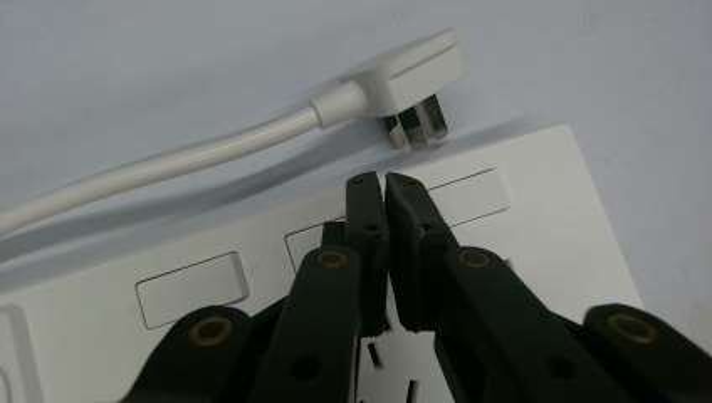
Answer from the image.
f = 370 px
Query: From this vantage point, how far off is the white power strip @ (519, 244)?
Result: The white power strip @ (519, 244) sits about 11.6 cm away.
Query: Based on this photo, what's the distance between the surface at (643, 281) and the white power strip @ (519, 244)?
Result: 7.5 cm
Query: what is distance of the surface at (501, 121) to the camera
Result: 15.0 cm.
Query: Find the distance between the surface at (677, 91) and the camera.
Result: 16.4 cm or so.
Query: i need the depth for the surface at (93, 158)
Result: Looks like 13.1 cm.
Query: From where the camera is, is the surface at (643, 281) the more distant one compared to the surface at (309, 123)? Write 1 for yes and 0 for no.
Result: 1
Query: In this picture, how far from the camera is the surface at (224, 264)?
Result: Roughly 10.6 cm from the viewpoint.
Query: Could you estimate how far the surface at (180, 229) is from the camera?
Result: Estimated at 13.2 cm.
